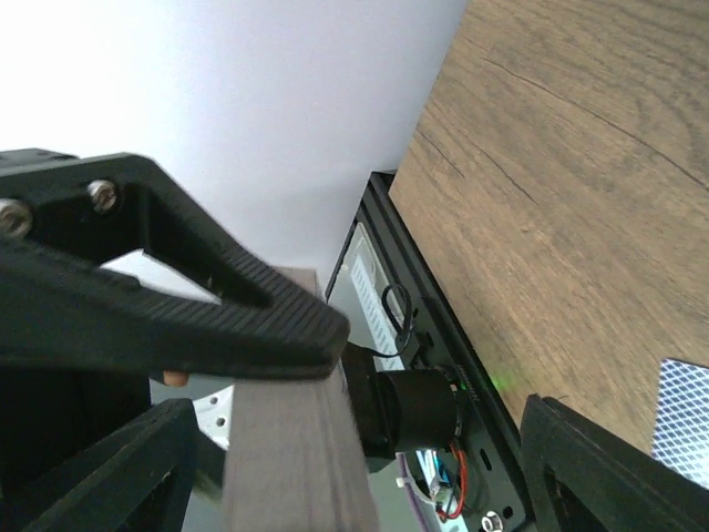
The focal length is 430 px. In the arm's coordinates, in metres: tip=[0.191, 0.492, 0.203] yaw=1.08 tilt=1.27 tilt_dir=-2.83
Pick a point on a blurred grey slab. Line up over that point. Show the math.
Blurred grey slab: at (294, 443)
Spot straight below the gripper: right of the image
Error right in the image ≈ 0.030 m, after correcting for the viewing angle (in raw pixels, the point is left of the landing spot)
Error up in the image ≈ -0.001 m
Image right, in the arm's axes = (cos(yaw), sin(yaw)) = (cos(1.08), sin(1.08)) = (0.471, 0.882)
Image up, in the arm's axes = (-sin(yaw), cos(yaw)) = (-0.882, 0.471)
Move = error right * image right + error up * image up = 0.030 * (0.471, 0.882) + (-0.001) * (-0.882, 0.471) = (0.015, 0.026) m
Target = tip + move = (0.191, 0.492) + (0.015, 0.026) = (0.206, 0.518) m
Length of the move = sqrt(0.015^2 + 0.026^2) = 0.030 m
Already lined up (within 0.02 m)? 0.030 >= 0.02, so no
